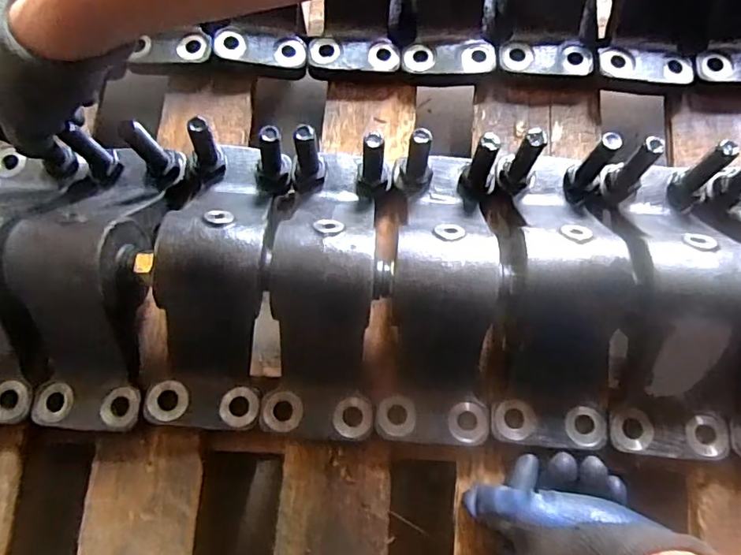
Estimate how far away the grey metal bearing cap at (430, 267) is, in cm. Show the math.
Opposite edges: (425, 128), (407, 439)
Real size ≈ 22.4 cm
Apparent size = √((425 − 407)² + (439 − 128)²) = 312 px
Focal length ≈ 530 px
Distance from the camera = focal length × real size ÷ apparent size = 530 × 22.4 ÷ 312 = 38.1 cm
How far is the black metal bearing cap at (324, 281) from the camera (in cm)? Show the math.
Opposite edges: (314, 130), (310, 435)
Real size ≈ 22.0 cm
Apparent size = √((314 − 310)² + (435 − 130)²) = 305 px
Distance from the camera = focal length × real size ÷ apparent size = 530 × 22.0 ÷ 305 = 38.2 cm
